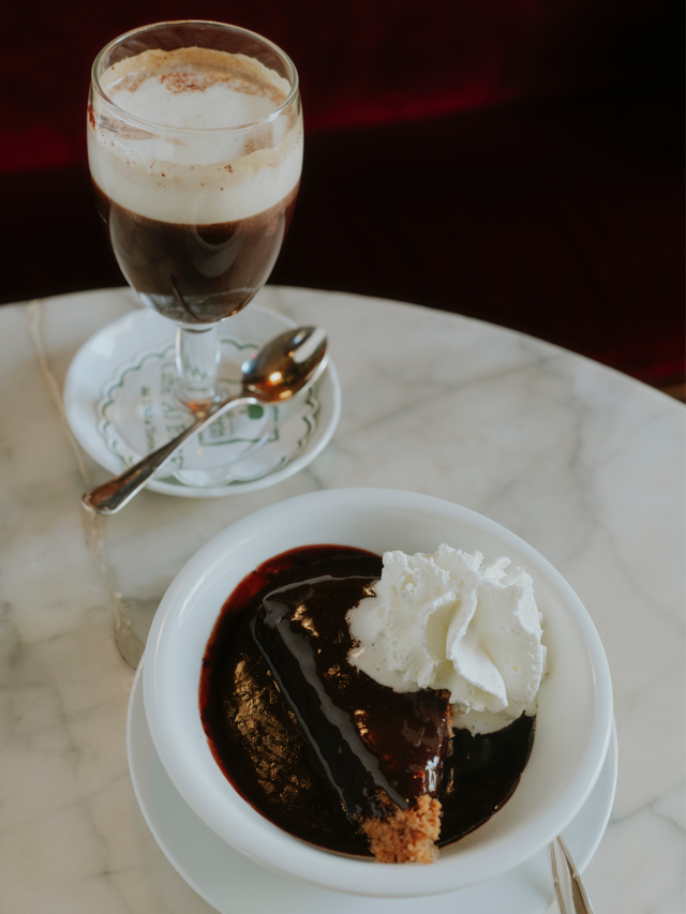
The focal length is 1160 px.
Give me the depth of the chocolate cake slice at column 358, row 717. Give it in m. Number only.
0.37
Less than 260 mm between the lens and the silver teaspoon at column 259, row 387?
No.
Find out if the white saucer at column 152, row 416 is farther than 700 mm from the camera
No.
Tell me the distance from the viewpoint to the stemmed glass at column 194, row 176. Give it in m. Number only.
0.43
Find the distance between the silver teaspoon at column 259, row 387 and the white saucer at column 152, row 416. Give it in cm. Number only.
5
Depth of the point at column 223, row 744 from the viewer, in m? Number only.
0.37
